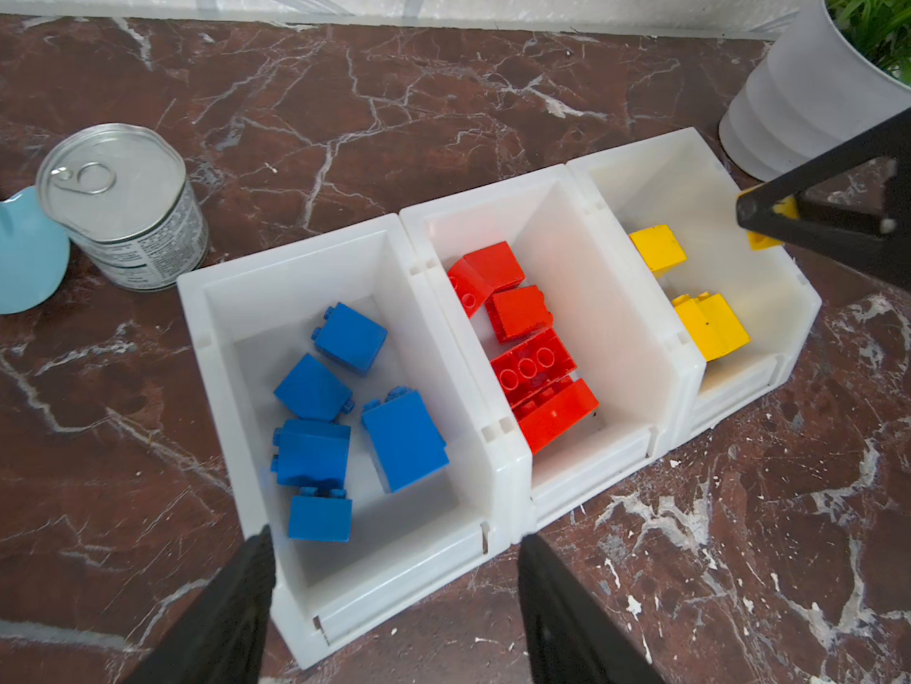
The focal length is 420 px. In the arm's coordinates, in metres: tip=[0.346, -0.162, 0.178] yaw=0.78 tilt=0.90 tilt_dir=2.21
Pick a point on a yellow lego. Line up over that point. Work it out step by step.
Yellow lego: pixel (658, 248)
Spot straight below the gripper: (348, 539)
Offset right in the image ≈ 0.230 m
Offset up in the image ≈ 0.184 m
Image right, in the arm's axes = (cos(yaw), sin(yaw)) = (cos(0.78), sin(0.78)) = (0.711, 0.703)
Image up, in the arm's axes = (-sin(yaw), cos(yaw)) = (-0.703, 0.711)
Move = offset right × image right + offset up × image up = 0.230 × (0.711, 0.703) + 0.184 × (-0.703, 0.711) = (0.034, 0.293) m
New position = tip + move = (0.346, -0.162) + (0.034, 0.293) = (0.380, 0.131) m
Length of the move = √(0.034² + 0.293²) = 0.295 m
Lined up before moving (within 0.02 m)? 0.295 ≥ 0.02, so no
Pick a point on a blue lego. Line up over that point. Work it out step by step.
Blue lego: pixel (350, 337)
Spot straight below the gripper: (348, 539)
Offset right in the image ≈ -0.002 m
Offset up in the image ≈ 0.112 m
Image right, in the arm's axes = (cos(yaw), sin(yaw)) = (cos(0.78), sin(0.78)) = (0.711, 0.703)
Image up, in the arm's axes = (-sin(yaw), cos(yaw)) = (-0.703, 0.711)
Move = offset right × image right + offset up × image up = -0.002 × (0.711, 0.703) + 0.112 × (-0.703, 0.711) = (-0.080, 0.078) m
New position = tip + move = (0.346, -0.162) + (-0.080, 0.078) = (0.266, -0.084) m
Length of the move = √((-0.080)² + 0.078²) = 0.112 m
Lined up before moving (within 0.02 m)? 0.112 ≥ 0.02, so no
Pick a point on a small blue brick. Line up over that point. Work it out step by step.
Small blue brick: pixel (404, 433)
Spot straight below the gripper: (348, 539)
Offset right in the image ≈ 0.023 m
Offset up in the image ≈ 0.046 m
Image right, in the arm's axes = (cos(yaw), sin(yaw)) = (cos(0.78), sin(0.78)) = (0.711, 0.703)
Image up, in the arm's axes = (-sin(yaw), cos(yaw)) = (-0.703, 0.711)
Move = offset right × image right + offset up × image up = 0.023 × (0.711, 0.703) + 0.046 × (-0.703, 0.711) = (-0.016, 0.049) m
New position = tip + move = (0.346, -0.162) + (-0.016, 0.049) = (0.330, -0.113) m
Length of the move = √((-0.016)² + 0.049²) = 0.052 m
Lined up before moving (within 0.02 m)? 0.052 ≥ 0.02, so no
